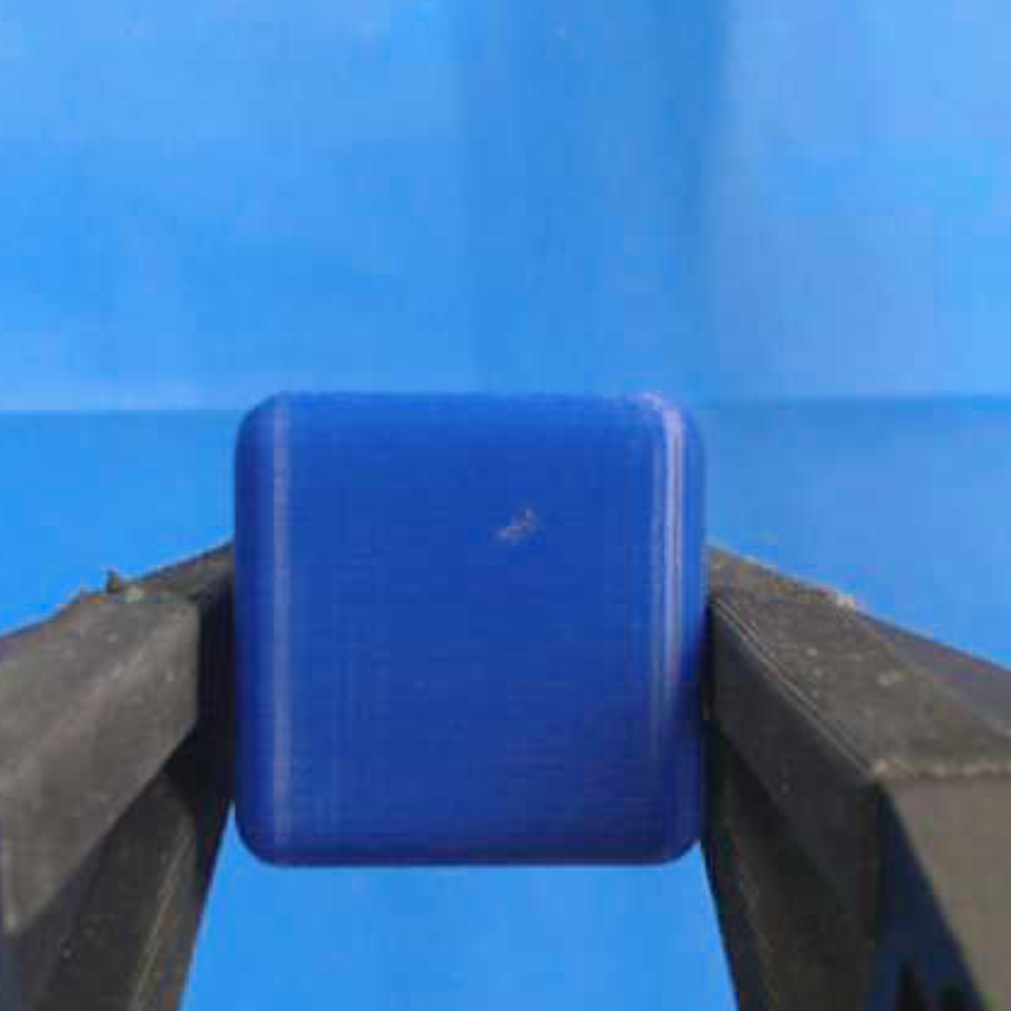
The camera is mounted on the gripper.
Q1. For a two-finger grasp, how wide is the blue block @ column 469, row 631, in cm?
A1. 4.2 cm.

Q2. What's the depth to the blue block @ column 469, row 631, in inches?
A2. 5.3 in.

